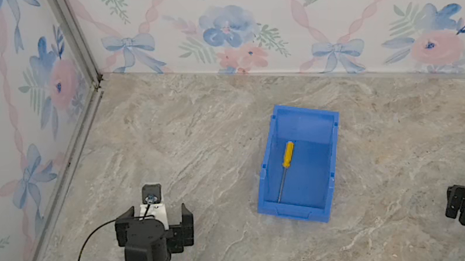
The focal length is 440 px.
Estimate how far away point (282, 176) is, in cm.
101.2
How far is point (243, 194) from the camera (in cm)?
99.7
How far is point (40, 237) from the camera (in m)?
0.980
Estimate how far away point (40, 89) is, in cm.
101.1
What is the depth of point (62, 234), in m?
0.936
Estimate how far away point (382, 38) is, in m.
1.173
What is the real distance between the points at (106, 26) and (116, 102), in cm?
19.9
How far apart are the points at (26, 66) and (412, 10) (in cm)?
91.3
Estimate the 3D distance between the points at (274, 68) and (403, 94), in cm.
36.3
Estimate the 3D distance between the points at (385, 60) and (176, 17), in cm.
57.9
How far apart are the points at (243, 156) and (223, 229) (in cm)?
19.2
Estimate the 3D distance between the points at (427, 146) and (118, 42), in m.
0.853
